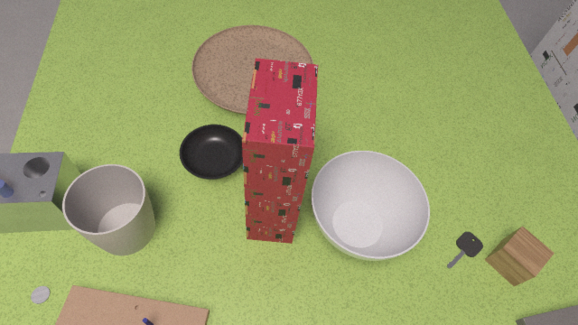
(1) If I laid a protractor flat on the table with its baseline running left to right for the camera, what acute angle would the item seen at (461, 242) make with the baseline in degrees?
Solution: approx. 41 degrees
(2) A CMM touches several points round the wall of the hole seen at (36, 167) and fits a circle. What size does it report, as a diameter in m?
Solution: approx. 0.025 m
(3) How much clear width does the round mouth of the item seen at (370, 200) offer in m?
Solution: approx. 0.124 m
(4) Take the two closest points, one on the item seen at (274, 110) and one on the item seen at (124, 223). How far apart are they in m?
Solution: approx. 0.099 m
